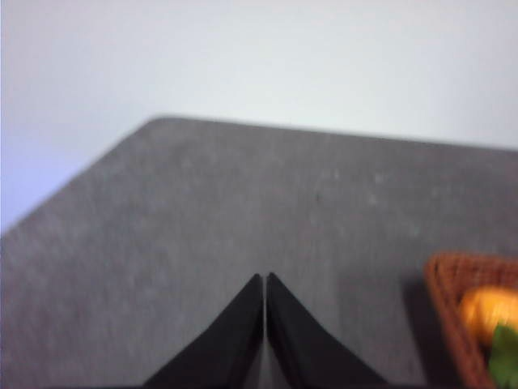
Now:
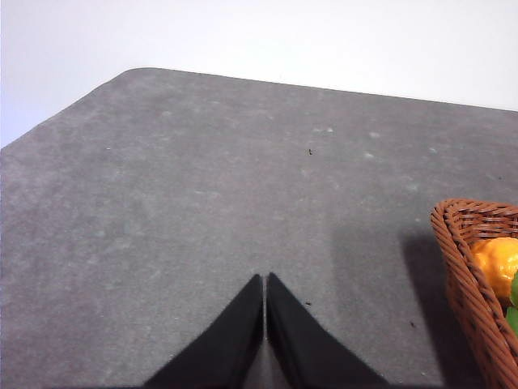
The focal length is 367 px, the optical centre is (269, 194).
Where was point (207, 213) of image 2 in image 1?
[224, 261]
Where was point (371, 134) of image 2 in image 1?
[375, 178]
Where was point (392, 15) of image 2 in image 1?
[393, 66]
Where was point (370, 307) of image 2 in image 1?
[371, 352]
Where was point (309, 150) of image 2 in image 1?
[317, 196]
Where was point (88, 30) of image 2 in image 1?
[115, 84]
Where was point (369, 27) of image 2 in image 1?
[372, 77]
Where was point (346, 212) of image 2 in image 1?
[350, 258]
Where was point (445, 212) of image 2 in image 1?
[437, 265]
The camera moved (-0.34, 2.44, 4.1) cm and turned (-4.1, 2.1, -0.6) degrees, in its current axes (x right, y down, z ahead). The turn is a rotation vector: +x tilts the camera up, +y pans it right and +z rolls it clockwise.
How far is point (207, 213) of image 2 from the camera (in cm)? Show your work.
Same point in image 1: (224, 261)
Lens distortion: small
With the camera's turn undone = (224, 261) rotated by (4.1, -2.1, 0.6) degrees = (210, 234)
Shift in y = 234 - 213 = 21 px
Pixels from centre = 234 - 194 = 40 px
Depth = (focal length × move down - pixels from centre × move ahead) / shift = (367 × 2.44 - 40 × 4.1) / 21 = (895.48 - 164) / 21 = 731.48 / 21 = 34.8 cm
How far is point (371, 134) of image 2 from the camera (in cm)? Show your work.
Same point in image 1: (375, 178)
Lens distortion: small
With the camera's turn undone = (375, 178) rotated by (4.1, -2.1, 0.6) degrees = (361, 153)
Shift in y = 153 - 134 = 19 px
Pixels from centre = 153 - 194 = -41 px
Depth = (focal length × move down - pixels from centre × move ahead) / shift = (367 × 2.44 - (-41) × 4.1) / 19 = (895.48 - (-168.1)) / 19 = 1063.58 / 19 = 56.0 cm
